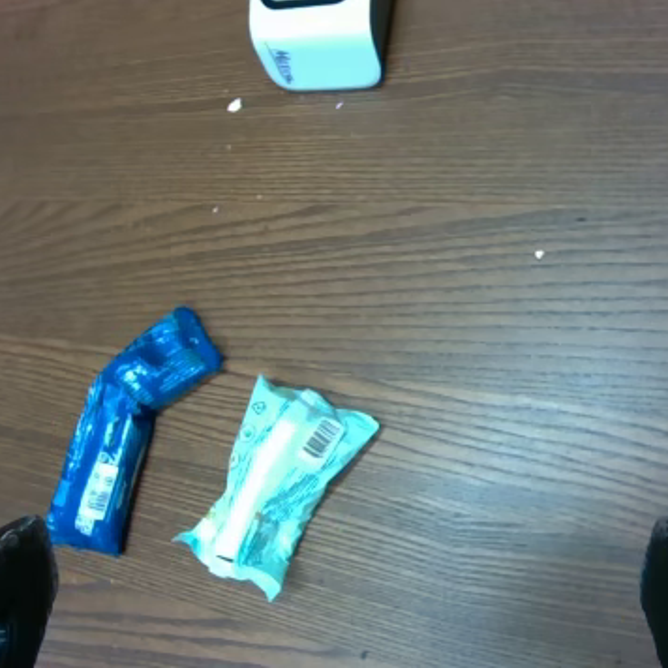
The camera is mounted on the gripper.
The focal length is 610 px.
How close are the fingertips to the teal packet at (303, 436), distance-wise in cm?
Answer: Approximately 27.2 centimeters
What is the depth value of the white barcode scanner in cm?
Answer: Approximately 40.5 centimeters
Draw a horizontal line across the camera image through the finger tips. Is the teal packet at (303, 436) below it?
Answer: No
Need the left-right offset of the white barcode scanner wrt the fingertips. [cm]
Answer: Left: 2.0 centimeters
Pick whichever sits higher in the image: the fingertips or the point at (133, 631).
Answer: The fingertips
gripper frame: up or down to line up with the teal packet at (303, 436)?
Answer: Down
